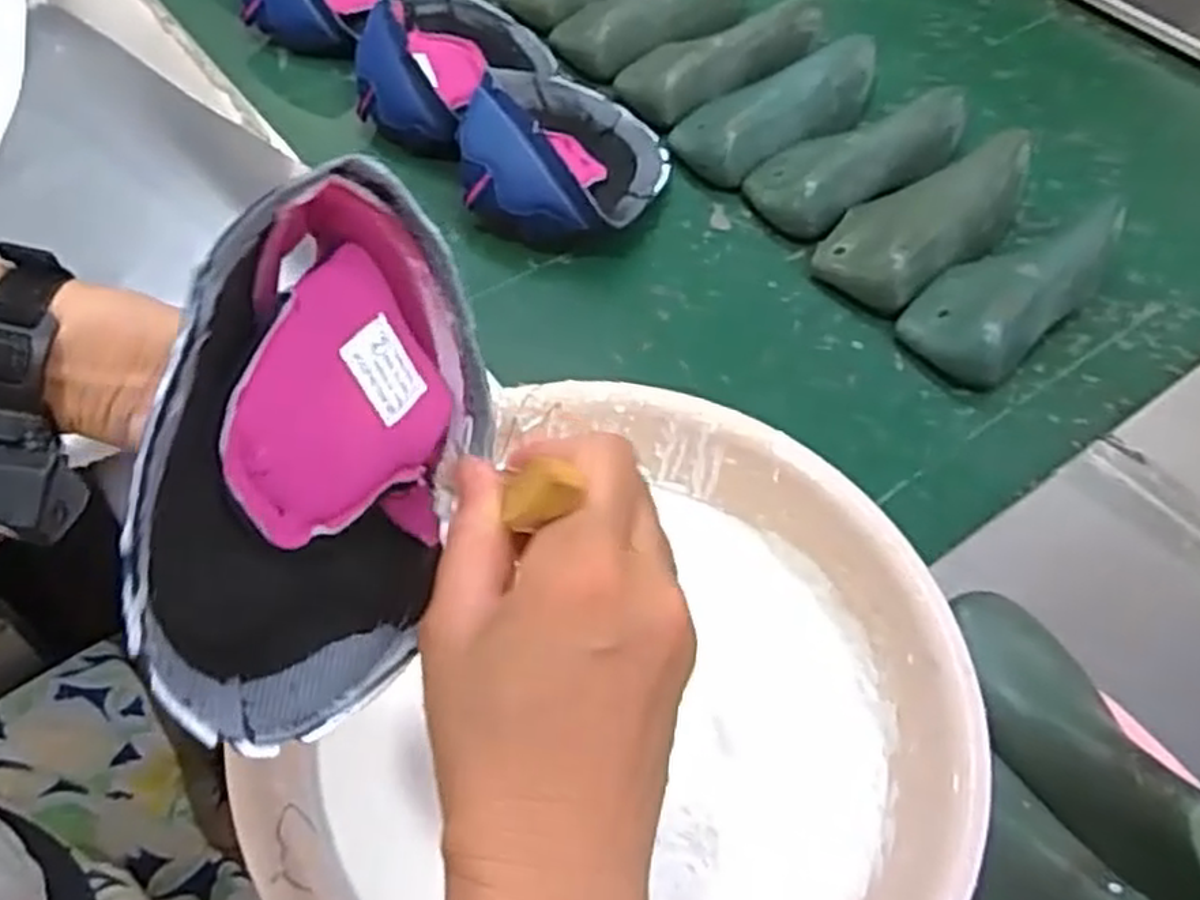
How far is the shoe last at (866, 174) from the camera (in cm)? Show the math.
Opposite edges: (758, 217), (964, 96)
Real size: about 20.1 cm
Apparent size = sqrt((964 - 758)^2 + (217 - 96)^2) = 239 px
Focal length: about 940 px
Distance from the camera = focal length * real size / apparent size = 940 * 20.1 / 239 = 79.1 cm
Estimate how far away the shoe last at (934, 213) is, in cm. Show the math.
Opposite edges: (820, 285), (1030, 138)
Real size: about 20.2 cm
Apparent size = sqrt((1030 - 820)^2 + (285 - 138)^2) = 256 px
Distance from the camera = focal length * real size / apparent size = 940 * 20.2 / 256 = 74.2 cm
